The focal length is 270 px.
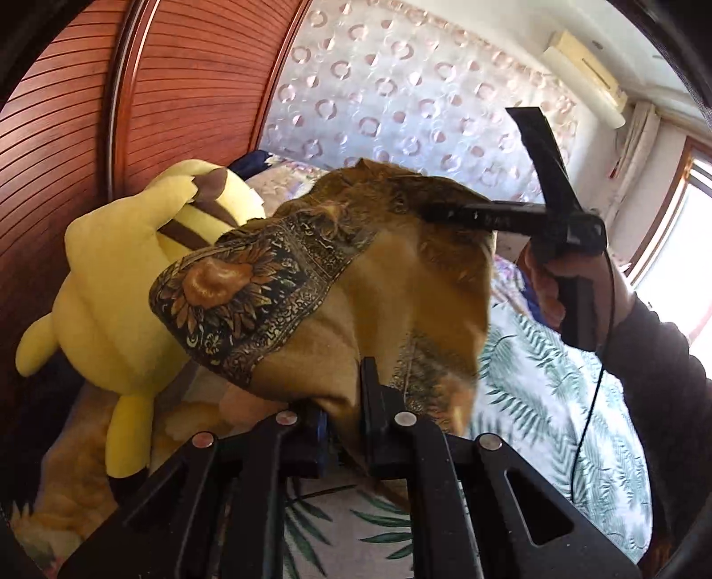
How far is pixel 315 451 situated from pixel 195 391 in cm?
32.9

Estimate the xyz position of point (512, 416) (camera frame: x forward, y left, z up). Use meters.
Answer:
(0.189, -0.139, -0.099)

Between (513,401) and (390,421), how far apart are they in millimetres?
190

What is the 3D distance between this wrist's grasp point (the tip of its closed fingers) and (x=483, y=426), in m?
0.126

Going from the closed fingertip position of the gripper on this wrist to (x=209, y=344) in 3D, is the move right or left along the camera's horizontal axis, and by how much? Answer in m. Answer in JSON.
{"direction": "left", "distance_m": 0.049}

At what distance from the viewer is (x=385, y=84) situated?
4.452 feet

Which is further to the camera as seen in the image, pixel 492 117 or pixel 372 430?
pixel 492 117

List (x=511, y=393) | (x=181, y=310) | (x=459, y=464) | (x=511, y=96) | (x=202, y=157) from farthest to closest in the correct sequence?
(x=511, y=96), (x=202, y=157), (x=511, y=393), (x=181, y=310), (x=459, y=464)

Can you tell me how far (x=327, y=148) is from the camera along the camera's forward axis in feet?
5.471

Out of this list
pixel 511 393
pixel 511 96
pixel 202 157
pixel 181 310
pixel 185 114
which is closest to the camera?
pixel 181 310

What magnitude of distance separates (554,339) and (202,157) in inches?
34.40

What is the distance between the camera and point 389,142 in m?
1.609

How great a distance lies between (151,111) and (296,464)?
581mm

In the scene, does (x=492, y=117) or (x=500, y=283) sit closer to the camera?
(x=500, y=283)

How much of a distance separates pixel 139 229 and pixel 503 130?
2069 mm

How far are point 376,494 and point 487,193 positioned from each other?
2080 mm

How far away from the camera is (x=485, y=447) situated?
0.061m

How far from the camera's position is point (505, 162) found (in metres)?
1.552

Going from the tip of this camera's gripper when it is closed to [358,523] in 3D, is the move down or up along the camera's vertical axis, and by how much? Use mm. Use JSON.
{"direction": "down", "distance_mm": 75}

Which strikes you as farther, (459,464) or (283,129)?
(283,129)

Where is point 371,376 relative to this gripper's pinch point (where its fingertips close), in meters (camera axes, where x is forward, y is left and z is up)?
(-0.032, -0.008, 0.007)

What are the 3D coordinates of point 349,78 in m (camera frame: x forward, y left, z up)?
(1.351, -0.002, 1.425)

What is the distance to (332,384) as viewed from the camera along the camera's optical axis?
0.295 ft

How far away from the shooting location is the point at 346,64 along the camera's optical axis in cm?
128.6

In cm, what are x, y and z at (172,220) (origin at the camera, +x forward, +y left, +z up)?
(25.6, 20.1, 9.0)

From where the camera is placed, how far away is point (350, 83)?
4.496 ft

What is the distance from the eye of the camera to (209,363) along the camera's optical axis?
86 millimetres
